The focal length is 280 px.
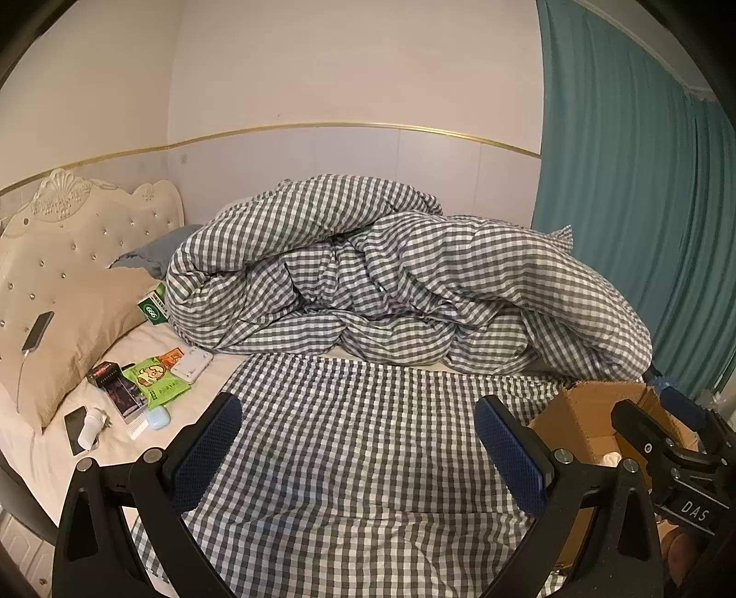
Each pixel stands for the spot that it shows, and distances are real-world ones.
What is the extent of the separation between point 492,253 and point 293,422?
47.7 cm

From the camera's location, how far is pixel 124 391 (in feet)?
1.481

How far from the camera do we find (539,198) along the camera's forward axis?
1.175 meters

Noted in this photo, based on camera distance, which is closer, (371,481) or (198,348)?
(371,481)

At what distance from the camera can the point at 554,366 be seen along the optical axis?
0.482m

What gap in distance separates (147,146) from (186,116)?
0.286m

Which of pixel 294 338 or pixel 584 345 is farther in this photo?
pixel 294 338

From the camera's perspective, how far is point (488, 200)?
1.213 meters

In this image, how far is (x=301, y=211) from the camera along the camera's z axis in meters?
0.511

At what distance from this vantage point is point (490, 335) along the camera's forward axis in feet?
1.876

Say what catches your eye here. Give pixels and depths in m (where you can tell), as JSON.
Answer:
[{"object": "white comb", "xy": [138, 429], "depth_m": 0.402}, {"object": "pale blue earbud case", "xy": [160, 417], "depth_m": 0.422}, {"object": "cardboard box", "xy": [580, 414]}, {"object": "phone", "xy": [38, 332]}, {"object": "white flat case", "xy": [193, 364], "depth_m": 0.565}, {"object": "flat gingham sheet", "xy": [364, 442], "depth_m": 0.448}]

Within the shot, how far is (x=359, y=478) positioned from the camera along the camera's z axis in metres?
0.386

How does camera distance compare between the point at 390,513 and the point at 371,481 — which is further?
the point at 371,481

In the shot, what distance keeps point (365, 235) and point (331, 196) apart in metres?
0.118

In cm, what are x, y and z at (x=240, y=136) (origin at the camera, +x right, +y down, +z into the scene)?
(-61.2, -94.0, 118.4)

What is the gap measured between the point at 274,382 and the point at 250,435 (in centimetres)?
14.3

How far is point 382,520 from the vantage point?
322mm

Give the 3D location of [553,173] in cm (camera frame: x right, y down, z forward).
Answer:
(103.4, -75.2, 109.6)
